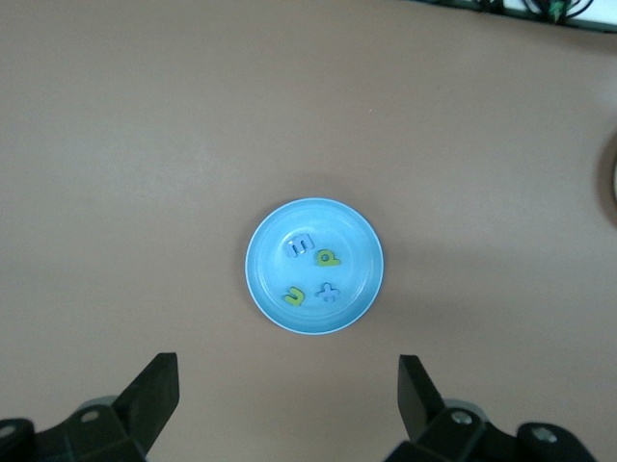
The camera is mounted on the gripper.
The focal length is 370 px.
How much distance separates the camera from the surface at (177, 193)?
Options: 54.4 cm | 96.3 cm
54.4 cm
How much distance separates the camera from the surface at (160, 161)?
Options: 53.9 cm | 25.5 cm
53.9 cm
Looking at this photo, what's the depth of the surface at (481, 271)?
Options: 58.5 cm | 21.3 cm | 12.9 cm | 35.3 cm
58.5 cm
Give me the range from the camera to the surface at (285, 325).
Options: 337.8 cm | 183.9 cm | 54.5 cm | 100.1 cm
54.5 cm
Compute the depth of the surface at (418, 99) in camera coordinates.
Options: 36.9 cm | 56.0 cm
56.0 cm
